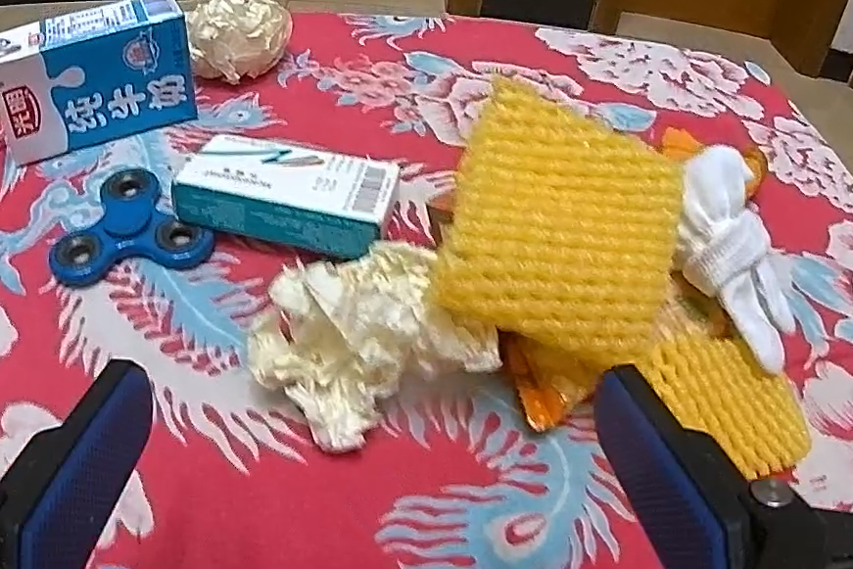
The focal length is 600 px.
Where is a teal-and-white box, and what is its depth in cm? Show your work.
Position in the image: (321, 202)
Opposite edges: (176, 177), (388, 214)
Span in the image = √((388 - 176)² + (214 - 177)²) = 215 px
Physical span ≈ 9.0 cm
Depth = focal length × physical span / span in the image = 600 × 9.0 / 215 = 25.1 cm
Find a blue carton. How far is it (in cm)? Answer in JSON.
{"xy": [103, 73], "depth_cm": 27.9}
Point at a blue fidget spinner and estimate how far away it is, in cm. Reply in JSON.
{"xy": [130, 228], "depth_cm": 24.2}
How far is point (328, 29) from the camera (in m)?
0.412
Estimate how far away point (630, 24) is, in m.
1.835
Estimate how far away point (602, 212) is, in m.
0.184
